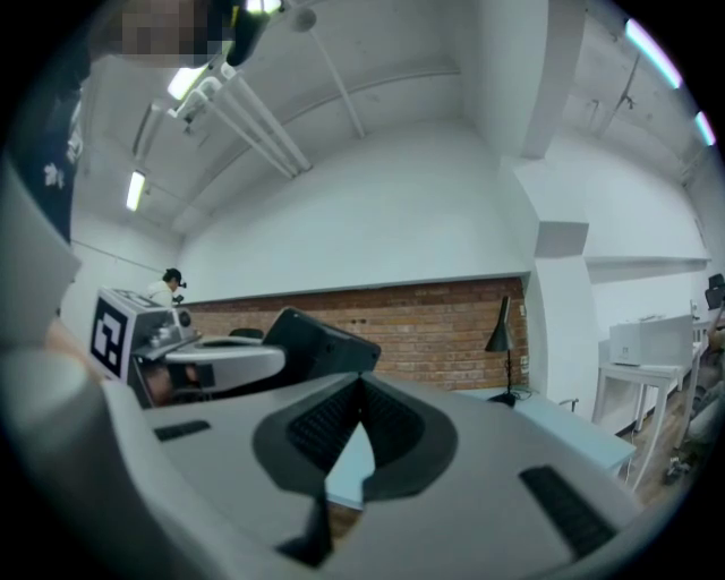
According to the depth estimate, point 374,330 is 1097 millimeters from the camera.
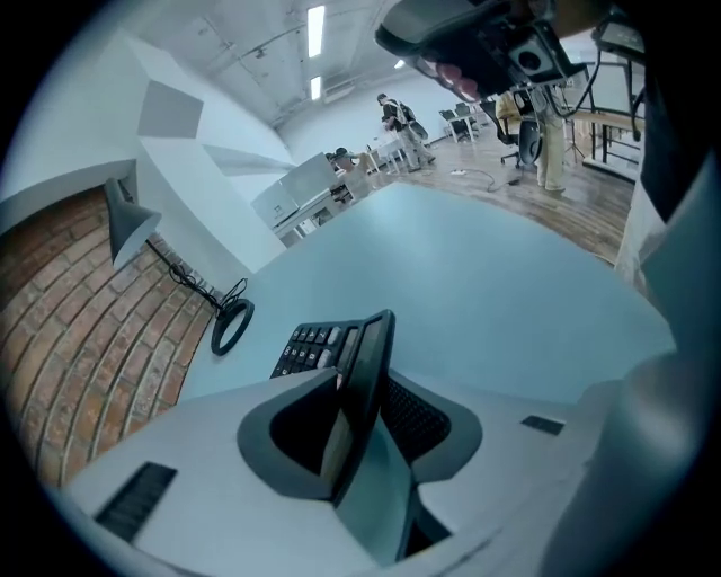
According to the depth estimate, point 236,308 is 369 millimeters from the camera.
